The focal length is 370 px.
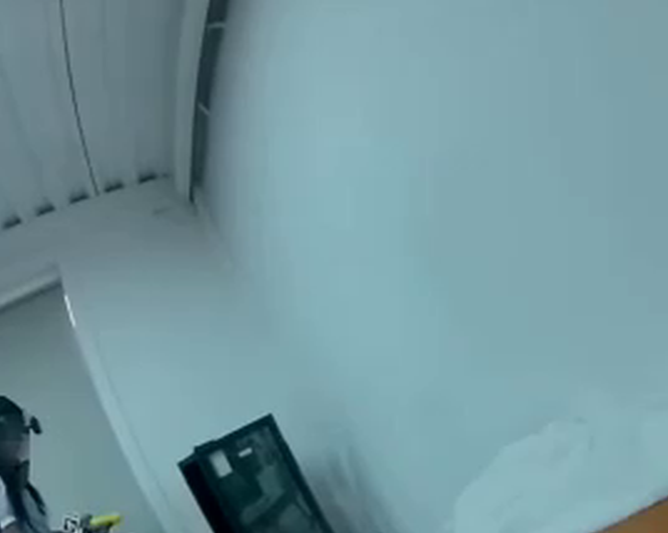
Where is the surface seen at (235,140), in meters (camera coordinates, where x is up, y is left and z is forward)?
(0.617, 0.488, 1.964)

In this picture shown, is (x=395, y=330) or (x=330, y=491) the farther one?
(x=330, y=491)

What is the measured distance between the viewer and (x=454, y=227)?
812 millimetres

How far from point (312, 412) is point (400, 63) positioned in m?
1.819

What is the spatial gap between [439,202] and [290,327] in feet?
4.096

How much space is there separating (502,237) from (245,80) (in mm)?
1439

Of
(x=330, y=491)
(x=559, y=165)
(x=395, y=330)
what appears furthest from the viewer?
(x=330, y=491)

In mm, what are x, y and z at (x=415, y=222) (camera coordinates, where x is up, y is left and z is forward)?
(110, -190, 926)

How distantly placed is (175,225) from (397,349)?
2.153 m

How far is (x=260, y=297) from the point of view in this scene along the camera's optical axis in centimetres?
223.3

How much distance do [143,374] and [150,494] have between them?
70.3 cm

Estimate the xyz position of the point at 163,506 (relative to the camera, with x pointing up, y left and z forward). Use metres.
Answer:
(-1.296, 1.082, 1.938)

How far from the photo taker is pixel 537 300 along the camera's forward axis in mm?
645

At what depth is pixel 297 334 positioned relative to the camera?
1.861 meters

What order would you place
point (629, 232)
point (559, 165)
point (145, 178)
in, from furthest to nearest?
point (145, 178) → point (559, 165) → point (629, 232)

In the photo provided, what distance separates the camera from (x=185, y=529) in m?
1.903

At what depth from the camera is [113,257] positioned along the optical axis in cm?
255.4

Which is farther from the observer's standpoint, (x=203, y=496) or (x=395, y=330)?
(x=203, y=496)

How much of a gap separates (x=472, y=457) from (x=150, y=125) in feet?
8.281

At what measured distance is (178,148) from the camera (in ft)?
7.964

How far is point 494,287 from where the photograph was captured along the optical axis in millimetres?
739

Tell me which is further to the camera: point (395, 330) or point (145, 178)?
point (145, 178)

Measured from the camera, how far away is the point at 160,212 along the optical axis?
2771 mm
